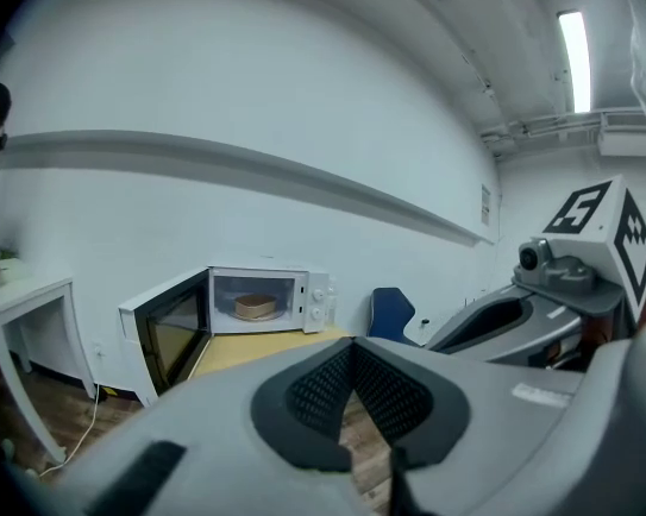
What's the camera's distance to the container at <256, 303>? approx. 706 mm
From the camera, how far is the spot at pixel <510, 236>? approx. 2088 mm
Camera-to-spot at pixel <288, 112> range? approx. 803 mm
